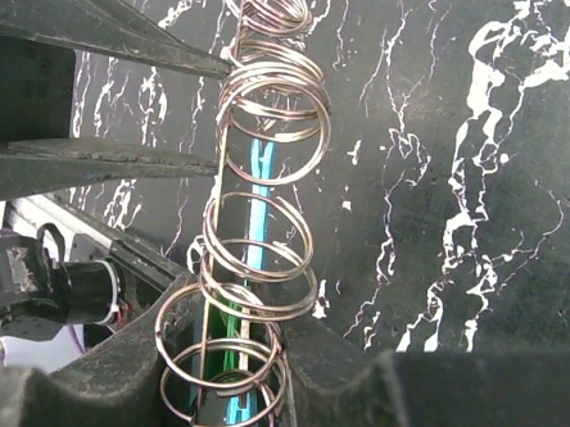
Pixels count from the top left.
**Question:** If I'm looking through this camera, how far away is the point at x=525, y=132?
A: 54.0 cm
B: 13.1 cm
C: 6.5 cm
D: 26.6 cm
**Answer:** D

**Question:** What distance is the point at x=420, y=114 from the camera at?
A: 16.9 cm
B: 30.5 cm
C: 9.4 cm
D: 5.2 cm
**Answer:** B

**Question:** How much larger is the depth of the point at x=322, y=50 than that of the point at x=483, y=254?
A: 7.8 cm
B: 2.0 cm
C: 15.1 cm
D: 4.0 cm
**Answer:** A

